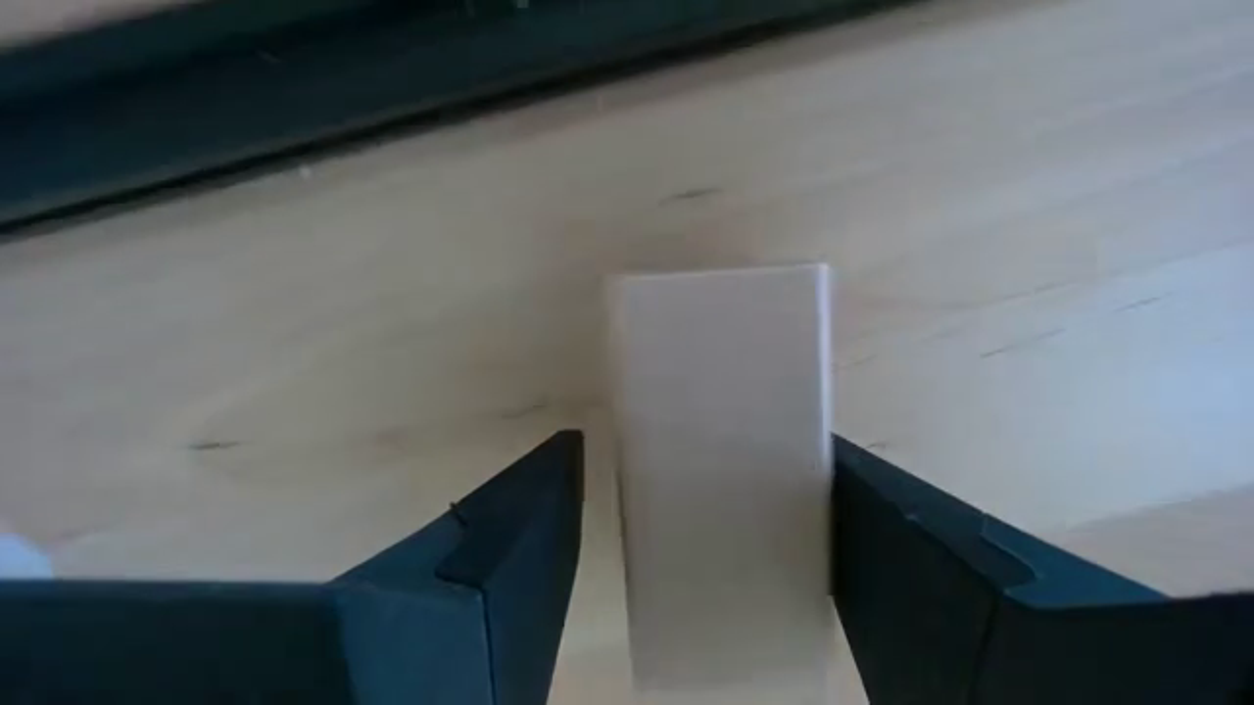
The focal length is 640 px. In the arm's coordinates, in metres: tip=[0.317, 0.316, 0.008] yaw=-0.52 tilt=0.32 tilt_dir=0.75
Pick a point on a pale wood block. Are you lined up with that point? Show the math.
Pale wood block: at (723, 353)
Where the gripper would land: (691, 468)
Offset right in the image ≈ 0.000 m
Offset up in the image ≈ 0.021 m
Image right, in the arm's axes = (cos(yaw), sin(yaw)) = (cos(-0.52), sin(-0.52)) = (0.868, -0.497)
Image up, in the arm's axes = (-sin(yaw), cos(yaw)) = (0.497, 0.868)
Move = offset right × image right + offset up × image up = 0.000 × (0.868, -0.497) + 0.021 × (0.497, 0.868) = (0.010, 0.018) m
Target = tip + move = (0.317, 0.316) + (0.010, 0.018) = (0.327, 0.334) m
Length of the move = √(0.010² + 0.018²) = 0.021 m
Lined up (within 0.02 m)? 0.021 ≥ 0.02, so no
